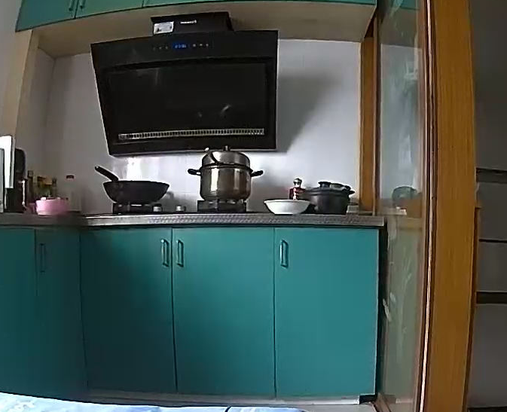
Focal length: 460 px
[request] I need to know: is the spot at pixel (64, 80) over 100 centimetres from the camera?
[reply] yes
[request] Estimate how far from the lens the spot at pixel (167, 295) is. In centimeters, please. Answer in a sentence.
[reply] Looking through the camera, the spot at pixel (167, 295) is about 186 centimetres away.
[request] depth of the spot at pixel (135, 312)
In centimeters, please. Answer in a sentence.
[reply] In this image, the depth of the spot at pixel (135, 312) is roughly 187 centimetres.
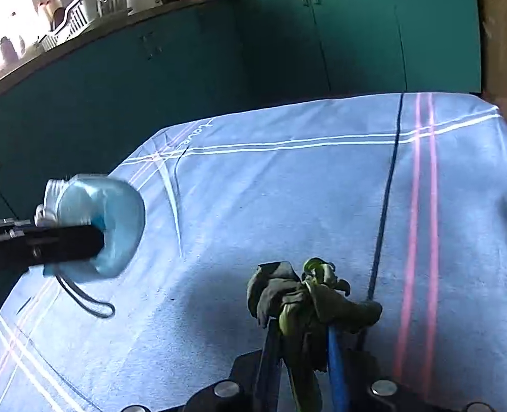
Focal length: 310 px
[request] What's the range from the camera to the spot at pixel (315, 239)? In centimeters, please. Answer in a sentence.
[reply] The distance between the camera and the spot at pixel (315, 239) comes out to 20 centimetres.
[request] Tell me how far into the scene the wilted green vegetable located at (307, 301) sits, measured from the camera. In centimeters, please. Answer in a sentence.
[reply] Seen from the camera, the wilted green vegetable located at (307, 301) lies at a depth of 11 centimetres.
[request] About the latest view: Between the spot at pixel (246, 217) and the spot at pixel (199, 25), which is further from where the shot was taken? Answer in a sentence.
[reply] Between the spot at pixel (199, 25) and the spot at pixel (246, 217), the one lying at greater depth is the spot at pixel (199, 25).
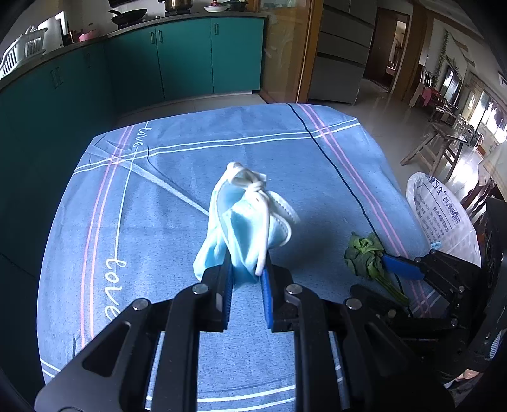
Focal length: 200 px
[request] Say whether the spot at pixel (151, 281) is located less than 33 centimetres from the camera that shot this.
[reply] yes
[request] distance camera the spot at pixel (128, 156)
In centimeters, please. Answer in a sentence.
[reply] In this image, the depth of the spot at pixel (128, 156) is roughly 25 centimetres.
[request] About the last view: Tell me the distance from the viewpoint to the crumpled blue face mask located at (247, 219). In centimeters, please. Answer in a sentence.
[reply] The range from the camera to the crumpled blue face mask located at (247, 219) is 10 centimetres.
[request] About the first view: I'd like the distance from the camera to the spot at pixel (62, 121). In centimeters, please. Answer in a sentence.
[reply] Looking through the camera, the spot at pixel (62, 121) is about 245 centimetres away.
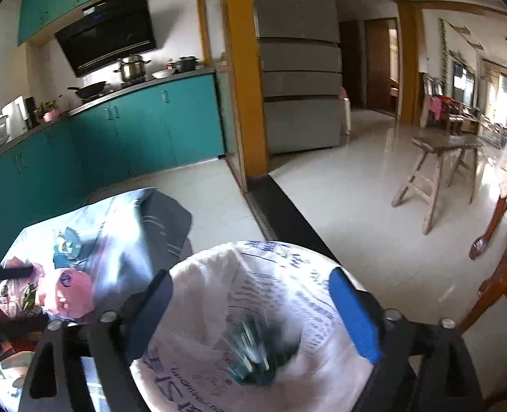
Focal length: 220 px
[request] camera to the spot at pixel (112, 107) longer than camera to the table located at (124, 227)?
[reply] yes
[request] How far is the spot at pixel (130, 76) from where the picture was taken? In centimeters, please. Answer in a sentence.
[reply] The distance between the camera and the spot at pixel (130, 76) comes out to 140 centimetres.
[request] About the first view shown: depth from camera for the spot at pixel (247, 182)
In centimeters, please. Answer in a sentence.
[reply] The spot at pixel (247, 182) is at a depth of 213 centimetres.
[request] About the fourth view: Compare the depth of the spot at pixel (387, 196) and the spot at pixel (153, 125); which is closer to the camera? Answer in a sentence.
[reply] For the spot at pixel (387, 196) versus the spot at pixel (153, 125), closer to the camera is the spot at pixel (387, 196).
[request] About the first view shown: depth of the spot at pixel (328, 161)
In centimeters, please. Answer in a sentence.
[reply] The distance between the lens and the spot at pixel (328, 161) is 237 centimetres.
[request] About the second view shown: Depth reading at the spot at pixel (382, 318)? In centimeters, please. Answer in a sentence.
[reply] The spot at pixel (382, 318) appears at a camera distance of 14 centimetres.
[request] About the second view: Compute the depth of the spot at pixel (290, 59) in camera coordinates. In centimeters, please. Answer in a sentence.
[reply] From where the picture was taken, the spot at pixel (290, 59) is about 162 centimetres away.
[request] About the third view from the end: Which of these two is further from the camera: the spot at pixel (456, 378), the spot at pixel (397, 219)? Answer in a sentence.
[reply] As for the spot at pixel (456, 378) and the spot at pixel (397, 219), the farther away is the spot at pixel (397, 219).
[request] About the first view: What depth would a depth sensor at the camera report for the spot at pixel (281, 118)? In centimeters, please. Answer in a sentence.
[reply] The estimated depth of the spot at pixel (281, 118) from the camera is 240 centimetres.
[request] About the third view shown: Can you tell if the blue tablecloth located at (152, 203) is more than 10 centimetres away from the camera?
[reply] yes
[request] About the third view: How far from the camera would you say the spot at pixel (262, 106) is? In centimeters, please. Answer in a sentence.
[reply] From the lens, the spot at pixel (262, 106) is about 36 centimetres away.
